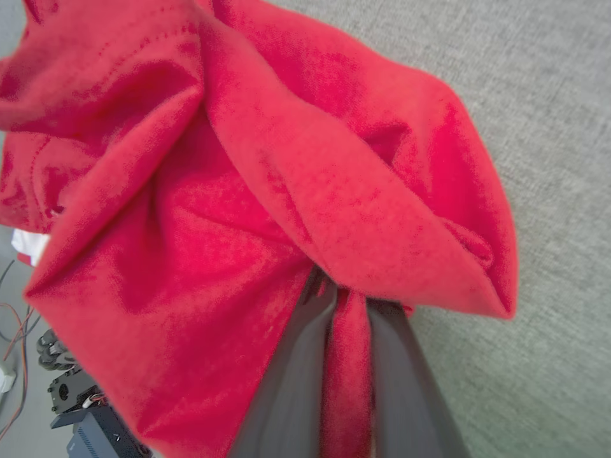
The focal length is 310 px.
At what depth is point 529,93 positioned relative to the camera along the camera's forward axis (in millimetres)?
88

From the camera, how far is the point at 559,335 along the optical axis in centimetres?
8.1

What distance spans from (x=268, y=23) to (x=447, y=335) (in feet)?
0.399

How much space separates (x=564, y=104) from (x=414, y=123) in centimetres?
4.6

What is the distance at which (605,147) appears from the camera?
0.078 metres

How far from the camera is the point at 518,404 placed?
8.5 centimetres

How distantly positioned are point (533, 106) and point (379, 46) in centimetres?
5.6

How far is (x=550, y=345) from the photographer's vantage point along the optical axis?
0.082 metres

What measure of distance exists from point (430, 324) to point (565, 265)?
1.67 inches

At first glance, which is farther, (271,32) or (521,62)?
(271,32)

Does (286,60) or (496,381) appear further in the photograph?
(286,60)

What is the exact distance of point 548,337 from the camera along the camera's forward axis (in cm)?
8.2

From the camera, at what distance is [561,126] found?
8.4cm

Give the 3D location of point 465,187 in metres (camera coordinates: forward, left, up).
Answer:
(0.088, -0.047, 0.012)

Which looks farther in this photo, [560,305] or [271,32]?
[271,32]

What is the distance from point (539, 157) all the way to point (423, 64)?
49 mm

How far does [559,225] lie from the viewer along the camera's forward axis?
0.271 feet

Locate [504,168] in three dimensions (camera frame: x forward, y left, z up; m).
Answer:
(0.090, -0.061, 0.019)

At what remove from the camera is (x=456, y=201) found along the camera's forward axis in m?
0.090

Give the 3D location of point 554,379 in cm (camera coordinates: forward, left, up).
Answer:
(8.1, -7.1, -4.3)
